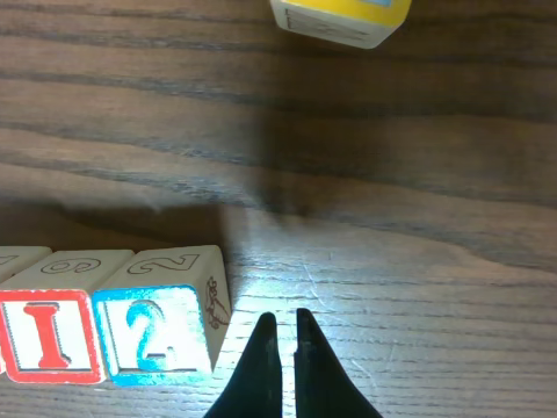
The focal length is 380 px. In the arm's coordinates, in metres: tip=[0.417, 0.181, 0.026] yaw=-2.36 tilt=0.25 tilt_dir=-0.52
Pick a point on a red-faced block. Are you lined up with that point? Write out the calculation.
Red-faced block: at (41, 305)
Going straight down, the gripper lands at: (283, 291)
Error right in the image ≈ -0.064 m
Error up in the image ≈ 0.006 m, after correcting for the viewing angle (in raw pixels, the point is below the landing spot)
Image right, in the arm's axes = (cos(yaw), sin(yaw)) = (cos(-2.36), sin(-2.36)) = (-0.710, -0.704)
Image up, in the arm's axes = (-sin(yaw), cos(yaw)) = (0.704, -0.710)
Move = error right * image right + error up * image up = -0.064 * (-0.710, -0.704) + 0.006 * (0.704, -0.710) = (0.050, 0.041) m
New position = tip + move = (0.417, 0.181) + (0.050, 0.041) = (0.467, 0.222) m
Distance to move = sqrt(0.050^2 + 0.041^2) = 0.065 m
Lined up (within 0.02 m)? 0.065 >= 0.02, so no
